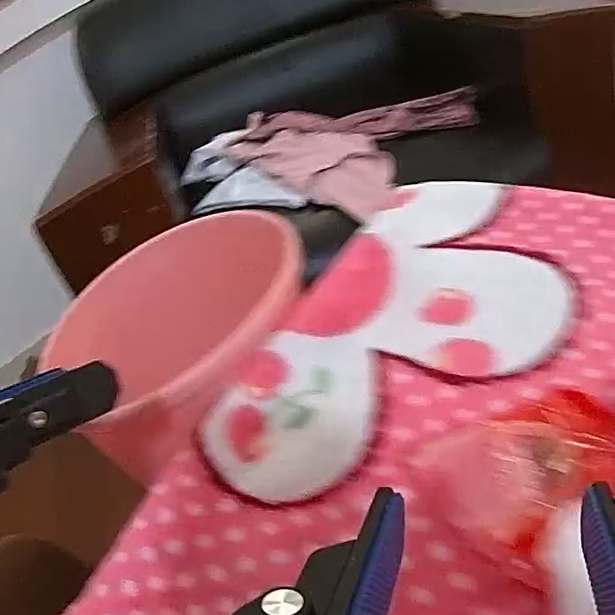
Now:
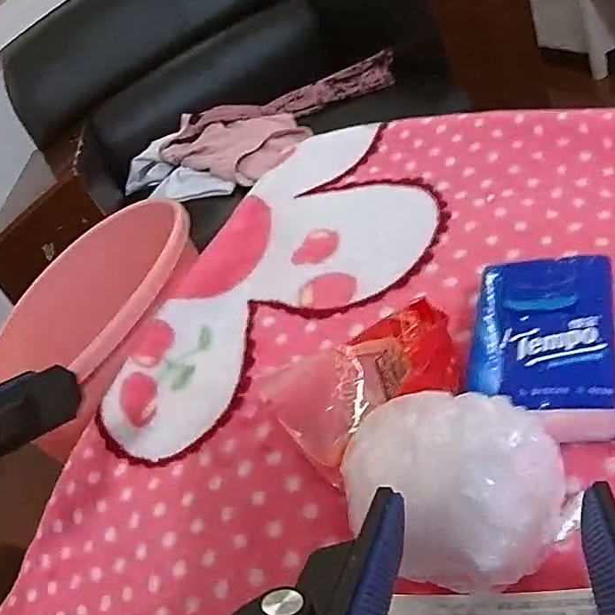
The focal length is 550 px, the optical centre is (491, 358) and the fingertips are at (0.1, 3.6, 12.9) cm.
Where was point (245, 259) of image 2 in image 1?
[366, 304]
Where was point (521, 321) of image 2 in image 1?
out of view
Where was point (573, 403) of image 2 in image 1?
out of view
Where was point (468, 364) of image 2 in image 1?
out of view
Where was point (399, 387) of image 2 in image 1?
[563, 476]
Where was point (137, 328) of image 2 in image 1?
[242, 354]
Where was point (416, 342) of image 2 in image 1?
[577, 434]
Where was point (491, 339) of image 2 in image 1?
out of view
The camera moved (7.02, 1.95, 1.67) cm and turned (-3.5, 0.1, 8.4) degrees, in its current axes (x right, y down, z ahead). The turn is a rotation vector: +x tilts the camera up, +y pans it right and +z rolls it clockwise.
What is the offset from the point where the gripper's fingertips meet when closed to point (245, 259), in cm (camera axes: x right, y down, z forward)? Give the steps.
In image 1: (366, 304)
Lens distortion: too large to triangulate
Depth: about 32.0 cm
Right of the camera: about -15.6 cm
Down from the camera: about -6.3 cm
Offset = (right, down, depth) - fingertips = (-15.6, -6.3, 32.0) - (0.1, 3.6, 12.9) = (-15.7, -9.9, 19.1) cm
Between the fingers? no
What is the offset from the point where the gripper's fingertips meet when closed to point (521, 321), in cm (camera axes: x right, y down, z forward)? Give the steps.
In image 1: out of view, so can't triangulate
Depth: about 20.1 cm
Right of the camera = (x - centre x) * depth / focal length = (521 - 491) * 20.1 / 550 = 1.1 cm
Down from the camera = (y - centre y) * depth / focal length = (321 - 358) * 20.1 / 550 = -1.4 cm
Offset = (right, down, depth) - fingertips = (1.1, -1.4, 20.1) - (0.1, 3.6, 12.9) = (1.0, -5.0, 7.2) cm
Between the fingers? no
